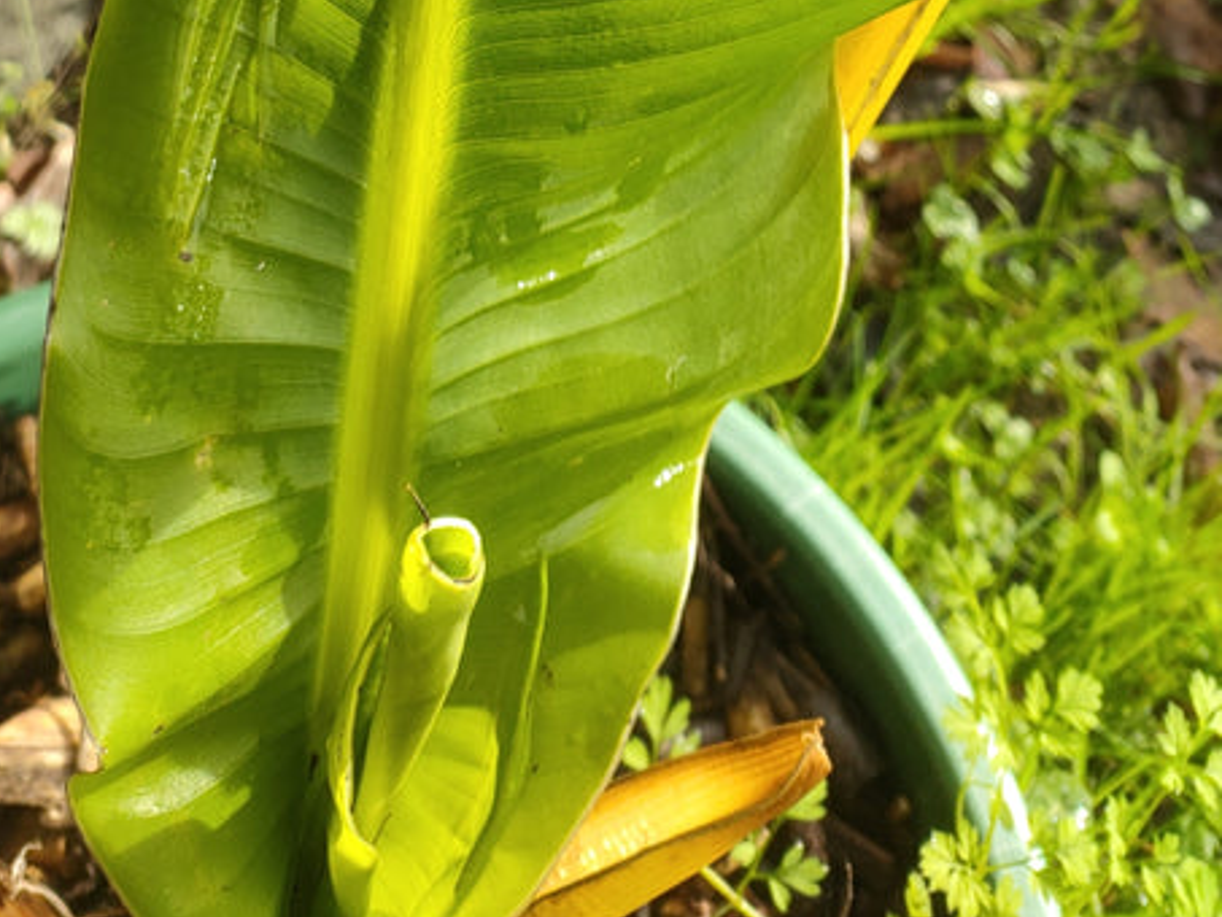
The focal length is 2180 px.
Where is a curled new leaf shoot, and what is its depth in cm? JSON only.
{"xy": [397, 694], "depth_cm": 51.7}
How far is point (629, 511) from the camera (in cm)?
55.9
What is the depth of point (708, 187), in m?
0.558
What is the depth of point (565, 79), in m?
0.547
